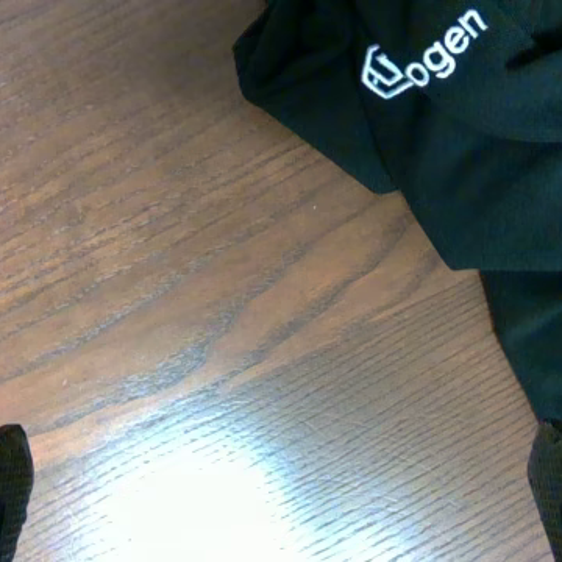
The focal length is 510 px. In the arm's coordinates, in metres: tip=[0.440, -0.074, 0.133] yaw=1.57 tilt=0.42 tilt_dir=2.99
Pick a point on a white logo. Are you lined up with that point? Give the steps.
White logo: pixel (386, 80)
Going straight down, the gripper lands at: (255, 350)
Offset right in the picture ≈ 0.050 m
Offset up in the picture ≈ 0.113 m
Picture right, in the arm's axes = (cos(yaw), sin(yaw)) = (cos(1.57), sin(1.57)) = (0.001, 1.000)
Picture up, in the arm's axes = (-sin(yaw), cos(yaw)) = (-1.000, 0.001)
Move = offset right × picture right + offset up × picture up = 0.050 × (0.001, 1.000) + 0.113 × (-1.000, 0.001) = (-0.113, 0.050) m
New position = tip + move = (0.440, -0.074) + (-0.113, 0.050) = (0.327, -0.024) m
Length of the move = √((-0.113)² + 0.050²) = 0.124 m
Lined up (within 0.02 m)? 0.124 ≥ 0.02, so no
